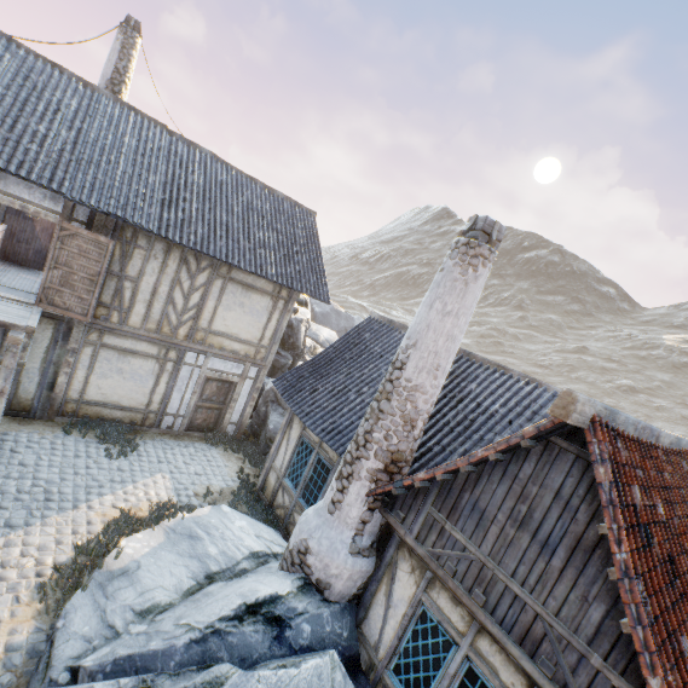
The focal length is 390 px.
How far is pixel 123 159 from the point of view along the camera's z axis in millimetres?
10374

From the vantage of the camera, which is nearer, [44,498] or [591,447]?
[591,447]

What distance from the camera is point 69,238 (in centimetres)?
922

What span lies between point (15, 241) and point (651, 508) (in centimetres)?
1771

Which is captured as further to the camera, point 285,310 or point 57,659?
point 285,310

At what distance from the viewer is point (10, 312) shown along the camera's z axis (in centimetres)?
829

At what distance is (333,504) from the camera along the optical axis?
6.65 meters

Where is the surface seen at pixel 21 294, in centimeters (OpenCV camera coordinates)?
(-870, -133, 1015)

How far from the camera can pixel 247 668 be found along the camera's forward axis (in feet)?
16.2

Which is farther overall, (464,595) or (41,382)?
(41,382)

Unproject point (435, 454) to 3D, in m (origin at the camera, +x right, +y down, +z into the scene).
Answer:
(1.75, 2.12, 7.42)

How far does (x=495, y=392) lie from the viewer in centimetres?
814

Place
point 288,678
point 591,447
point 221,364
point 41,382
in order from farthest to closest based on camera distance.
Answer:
point 221,364 > point 41,382 > point 288,678 > point 591,447

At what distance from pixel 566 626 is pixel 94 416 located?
38.7ft

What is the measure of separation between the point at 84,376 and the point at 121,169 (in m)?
5.64

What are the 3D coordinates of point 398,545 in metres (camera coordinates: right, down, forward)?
(0.88, 3.30, 6.22)

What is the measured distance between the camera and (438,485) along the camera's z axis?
18.9 ft

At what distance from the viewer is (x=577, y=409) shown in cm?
404

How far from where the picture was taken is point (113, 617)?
5.44 metres

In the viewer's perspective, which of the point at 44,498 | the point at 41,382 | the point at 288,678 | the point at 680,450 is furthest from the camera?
the point at 41,382

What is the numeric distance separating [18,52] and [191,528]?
492 inches

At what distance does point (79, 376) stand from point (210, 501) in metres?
5.02

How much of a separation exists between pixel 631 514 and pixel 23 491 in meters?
10.3
